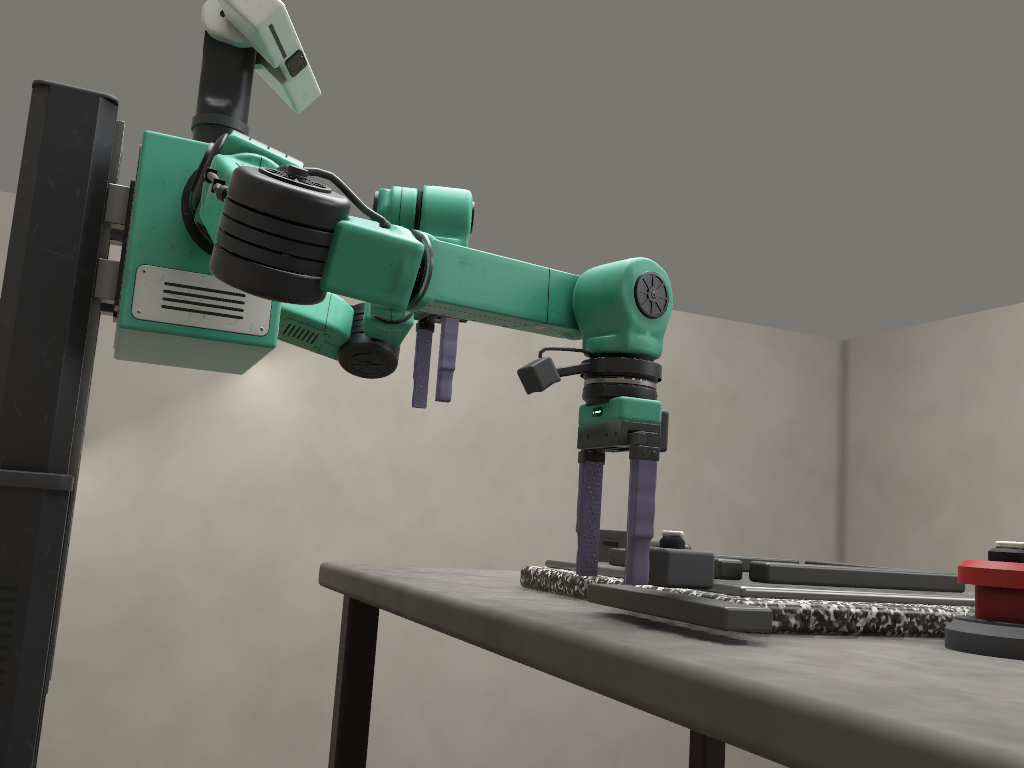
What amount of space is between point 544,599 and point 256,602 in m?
2.054

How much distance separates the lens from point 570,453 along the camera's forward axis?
3346mm

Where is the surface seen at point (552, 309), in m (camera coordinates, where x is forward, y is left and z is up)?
(0.827, -0.035, 0.065)

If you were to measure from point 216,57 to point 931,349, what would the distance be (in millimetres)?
3025

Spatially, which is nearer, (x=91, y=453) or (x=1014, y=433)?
(x=91, y=453)

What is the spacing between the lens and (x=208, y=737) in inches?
109.20

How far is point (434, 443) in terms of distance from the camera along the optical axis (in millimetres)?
3149

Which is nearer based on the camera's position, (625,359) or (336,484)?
(625,359)

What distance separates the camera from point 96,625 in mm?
2688

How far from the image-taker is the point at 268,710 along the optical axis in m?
2.848

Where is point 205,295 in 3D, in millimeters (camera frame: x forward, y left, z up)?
(984, 317, 92)

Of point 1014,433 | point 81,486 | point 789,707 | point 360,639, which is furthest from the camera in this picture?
point 1014,433

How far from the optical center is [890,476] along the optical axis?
358.6cm

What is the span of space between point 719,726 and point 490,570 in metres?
1.071

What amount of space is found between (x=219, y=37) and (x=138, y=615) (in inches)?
81.62

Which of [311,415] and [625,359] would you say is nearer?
[625,359]

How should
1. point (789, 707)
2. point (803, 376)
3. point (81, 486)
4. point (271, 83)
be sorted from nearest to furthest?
point (789, 707) < point (271, 83) < point (81, 486) < point (803, 376)

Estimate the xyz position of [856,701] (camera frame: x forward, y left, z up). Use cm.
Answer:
(48.1, -17.4, -16.0)

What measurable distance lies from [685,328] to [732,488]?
2.072 feet

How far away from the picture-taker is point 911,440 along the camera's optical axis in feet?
11.528

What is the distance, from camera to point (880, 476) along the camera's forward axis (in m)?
3.632

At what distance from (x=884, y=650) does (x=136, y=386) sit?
2.496m

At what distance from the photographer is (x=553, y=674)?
0.746m
